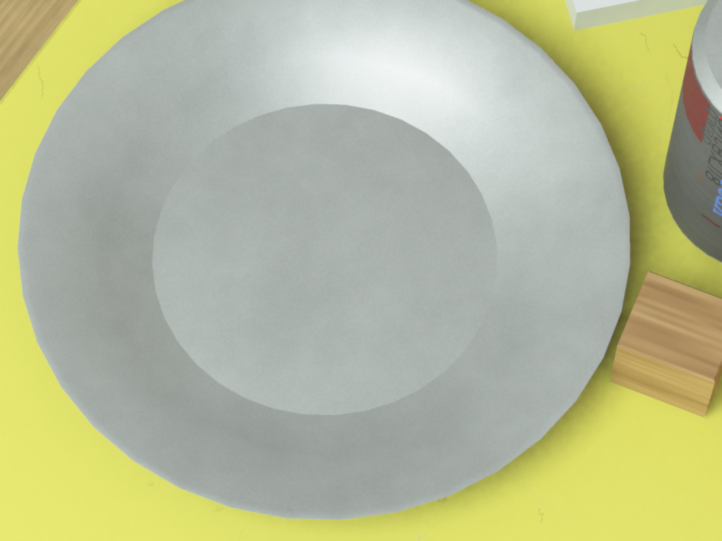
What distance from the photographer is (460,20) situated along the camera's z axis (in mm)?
1082

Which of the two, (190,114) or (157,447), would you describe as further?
(190,114)

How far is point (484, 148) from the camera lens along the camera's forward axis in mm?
1075

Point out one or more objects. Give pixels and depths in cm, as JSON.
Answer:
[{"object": "plate", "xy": [323, 250], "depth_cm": 106.0}]

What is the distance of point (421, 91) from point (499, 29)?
3.8 centimetres

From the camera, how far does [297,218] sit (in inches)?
41.98

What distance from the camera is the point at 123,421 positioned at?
101.2cm

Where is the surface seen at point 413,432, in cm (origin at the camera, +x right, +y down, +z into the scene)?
(1.9, 5.9, 102.3)

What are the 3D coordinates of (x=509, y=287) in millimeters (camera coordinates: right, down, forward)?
(55, 6, 1052)

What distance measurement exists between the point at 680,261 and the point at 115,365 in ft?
0.71

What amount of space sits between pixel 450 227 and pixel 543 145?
0.155 ft

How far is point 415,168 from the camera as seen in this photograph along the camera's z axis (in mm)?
1075

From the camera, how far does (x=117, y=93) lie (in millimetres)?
1071

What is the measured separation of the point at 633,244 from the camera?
41.99 inches

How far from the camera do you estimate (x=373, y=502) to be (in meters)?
1.00

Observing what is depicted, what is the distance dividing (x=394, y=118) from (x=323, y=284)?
0.07 m

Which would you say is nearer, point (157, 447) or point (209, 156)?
point (157, 447)
